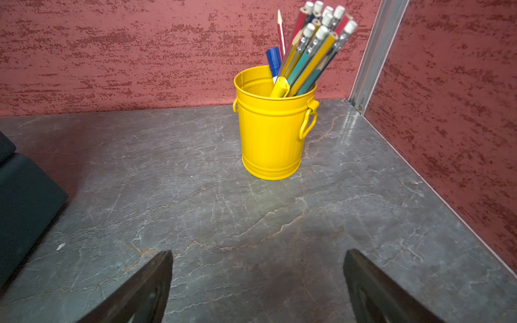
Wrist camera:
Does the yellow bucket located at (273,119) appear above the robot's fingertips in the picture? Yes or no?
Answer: Yes
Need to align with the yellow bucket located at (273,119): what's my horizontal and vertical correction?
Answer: Right by 1.8 centimeters, up by 3.6 centimeters
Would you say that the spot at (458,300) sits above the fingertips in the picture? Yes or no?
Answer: No
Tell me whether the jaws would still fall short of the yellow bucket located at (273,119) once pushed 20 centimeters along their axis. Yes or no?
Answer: No
